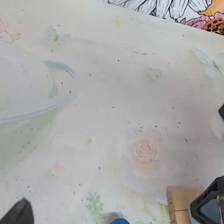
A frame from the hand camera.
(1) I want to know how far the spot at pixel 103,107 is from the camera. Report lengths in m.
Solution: Roughly 0.450 meters.
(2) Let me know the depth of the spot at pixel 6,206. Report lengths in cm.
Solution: Estimated at 33.8 centimeters.
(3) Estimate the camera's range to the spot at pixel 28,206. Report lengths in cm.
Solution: About 10.4 centimeters from the camera.
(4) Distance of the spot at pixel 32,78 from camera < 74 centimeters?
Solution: Yep.
